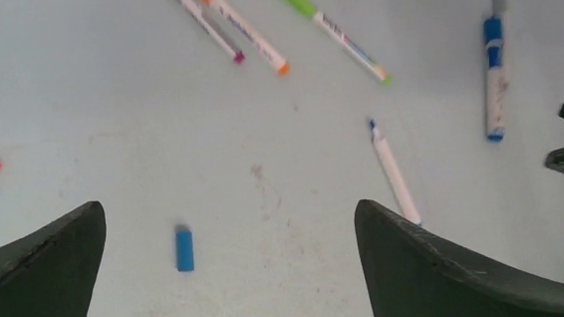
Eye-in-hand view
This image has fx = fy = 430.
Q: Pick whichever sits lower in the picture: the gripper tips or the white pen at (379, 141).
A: the gripper tips
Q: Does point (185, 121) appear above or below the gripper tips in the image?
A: above
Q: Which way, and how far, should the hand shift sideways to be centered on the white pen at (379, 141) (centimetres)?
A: right by 13.8 centimetres
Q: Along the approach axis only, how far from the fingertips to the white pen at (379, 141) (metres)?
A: about 0.191 metres
